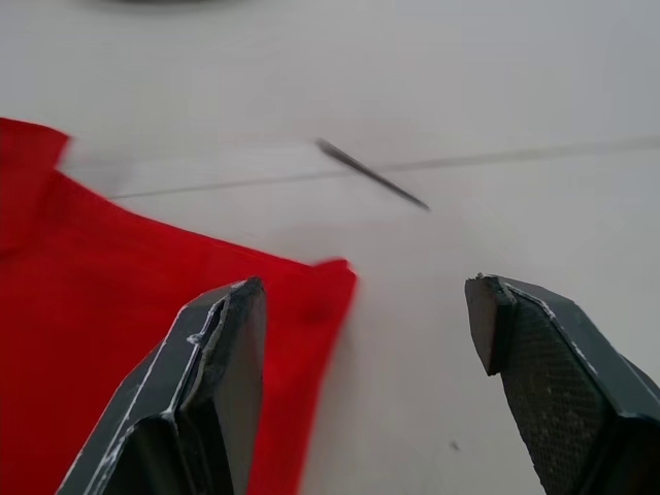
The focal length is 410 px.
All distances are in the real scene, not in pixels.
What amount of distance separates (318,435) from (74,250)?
0.11 m

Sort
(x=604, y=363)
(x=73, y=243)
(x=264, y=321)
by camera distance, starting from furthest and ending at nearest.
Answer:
(x=73, y=243)
(x=264, y=321)
(x=604, y=363)

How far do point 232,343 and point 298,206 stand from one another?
4.21 inches

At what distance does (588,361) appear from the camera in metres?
0.06

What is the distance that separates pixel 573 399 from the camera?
0.06 metres

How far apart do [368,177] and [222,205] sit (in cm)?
6.4

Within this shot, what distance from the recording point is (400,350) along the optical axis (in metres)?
0.13

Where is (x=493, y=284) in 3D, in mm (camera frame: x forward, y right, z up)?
(89, 36, -9)

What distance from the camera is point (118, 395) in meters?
0.06

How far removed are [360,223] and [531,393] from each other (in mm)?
100

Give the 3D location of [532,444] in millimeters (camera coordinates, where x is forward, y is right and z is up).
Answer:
(74, 37, -37)

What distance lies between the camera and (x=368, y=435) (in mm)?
113

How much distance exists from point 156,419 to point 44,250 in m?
0.13

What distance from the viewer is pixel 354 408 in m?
0.12

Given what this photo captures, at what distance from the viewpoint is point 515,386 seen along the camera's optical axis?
81mm

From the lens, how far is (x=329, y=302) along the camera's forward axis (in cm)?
14.1

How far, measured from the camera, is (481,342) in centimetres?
9.5

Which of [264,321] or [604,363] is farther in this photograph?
[264,321]

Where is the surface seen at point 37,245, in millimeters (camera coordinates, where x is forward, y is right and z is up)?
(153, -113, 0)

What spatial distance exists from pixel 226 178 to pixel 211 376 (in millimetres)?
131

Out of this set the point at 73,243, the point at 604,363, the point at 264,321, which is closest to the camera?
the point at 604,363

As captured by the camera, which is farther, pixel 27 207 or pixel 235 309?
pixel 27 207

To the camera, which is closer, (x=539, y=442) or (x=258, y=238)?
(x=539, y=442)
